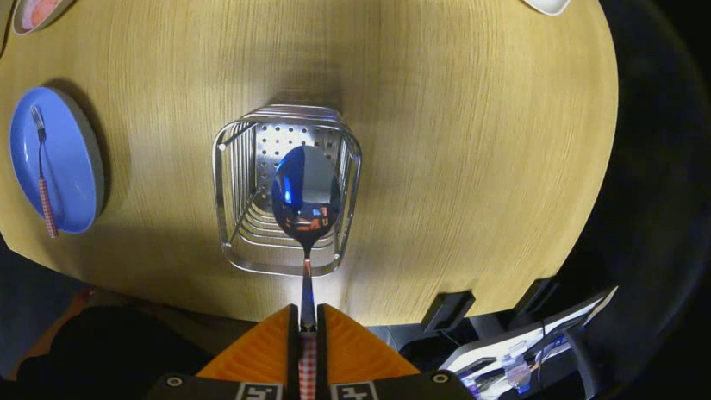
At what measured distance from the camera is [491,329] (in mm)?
435

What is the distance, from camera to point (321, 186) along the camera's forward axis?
0.490ft

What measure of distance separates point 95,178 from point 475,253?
16.58 inches

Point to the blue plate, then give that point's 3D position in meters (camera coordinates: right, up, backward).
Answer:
(72, 157), at (-0.319, 0.056, -0.197)

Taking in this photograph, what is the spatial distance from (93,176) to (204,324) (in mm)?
276

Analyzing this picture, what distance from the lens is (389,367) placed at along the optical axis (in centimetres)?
8.5

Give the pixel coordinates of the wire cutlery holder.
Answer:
(232,165)

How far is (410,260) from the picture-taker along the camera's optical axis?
0.301 metres

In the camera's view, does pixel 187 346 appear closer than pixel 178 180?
No

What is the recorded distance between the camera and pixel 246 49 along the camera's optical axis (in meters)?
0.184

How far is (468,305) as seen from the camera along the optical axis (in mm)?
329

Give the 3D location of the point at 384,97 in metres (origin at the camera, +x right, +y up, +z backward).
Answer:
(0.026, 0.095, -0.217)

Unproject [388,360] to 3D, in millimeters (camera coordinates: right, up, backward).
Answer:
(15, -69, -90)

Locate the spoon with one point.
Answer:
(307, 196)

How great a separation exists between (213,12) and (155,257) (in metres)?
0.320

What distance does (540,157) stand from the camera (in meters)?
0.258

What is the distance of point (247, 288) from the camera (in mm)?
310

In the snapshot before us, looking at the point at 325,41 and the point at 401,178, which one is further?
the point at 401,178

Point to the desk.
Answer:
(482, 131)

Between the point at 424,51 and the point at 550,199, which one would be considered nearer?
the point at 424,51

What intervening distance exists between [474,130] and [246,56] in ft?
0.688
